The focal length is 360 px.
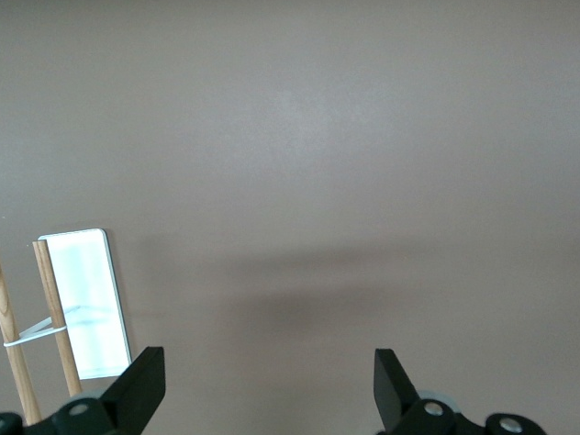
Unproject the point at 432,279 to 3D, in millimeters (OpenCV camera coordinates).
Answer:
(214, 93, 529)

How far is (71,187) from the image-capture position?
545 mm

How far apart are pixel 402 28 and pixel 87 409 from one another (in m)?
0.54

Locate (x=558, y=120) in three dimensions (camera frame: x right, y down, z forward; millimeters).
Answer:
(375, -135, 491)

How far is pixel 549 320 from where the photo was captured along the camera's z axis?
20.71 inches

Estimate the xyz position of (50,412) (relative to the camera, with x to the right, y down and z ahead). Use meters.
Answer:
(-0.402, 0.327, 0.592)

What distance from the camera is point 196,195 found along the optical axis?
0.54 metres

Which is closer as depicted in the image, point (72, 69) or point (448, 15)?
point (448, 15)

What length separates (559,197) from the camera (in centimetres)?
50.3

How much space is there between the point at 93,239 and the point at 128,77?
0.25 meters

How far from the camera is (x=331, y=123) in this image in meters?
0.51

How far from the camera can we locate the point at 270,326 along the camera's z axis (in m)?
0.55

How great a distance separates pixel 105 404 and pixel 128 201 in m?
0.48

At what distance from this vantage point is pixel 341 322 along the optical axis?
21.48 inches

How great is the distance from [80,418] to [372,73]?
506mm

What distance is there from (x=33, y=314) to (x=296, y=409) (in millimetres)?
455

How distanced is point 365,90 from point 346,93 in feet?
0.09

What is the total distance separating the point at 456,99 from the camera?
0.50 metres

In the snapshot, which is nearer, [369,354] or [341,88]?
[341,88]

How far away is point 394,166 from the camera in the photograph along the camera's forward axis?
0.51 metres

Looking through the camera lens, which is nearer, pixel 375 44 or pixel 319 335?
pixel 375 44
